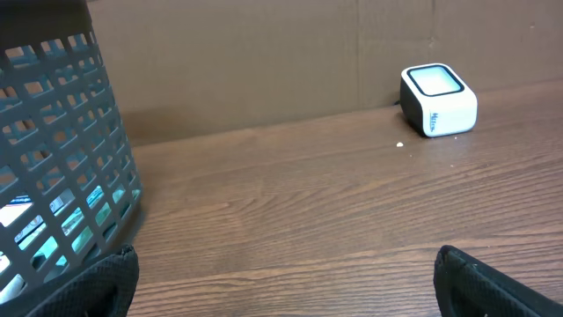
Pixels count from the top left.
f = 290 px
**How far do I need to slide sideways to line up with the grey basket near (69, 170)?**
20.9 cm to the left, roughly.

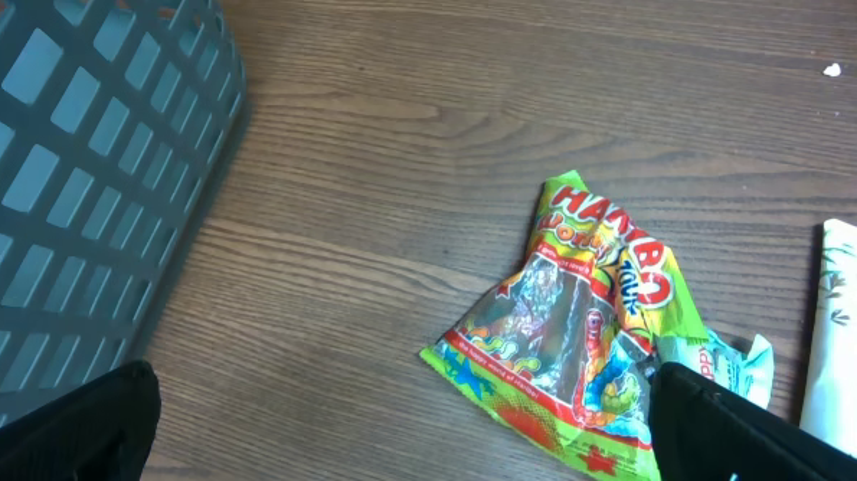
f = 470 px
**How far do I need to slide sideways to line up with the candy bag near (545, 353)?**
8.4 cm to the right, roughly.

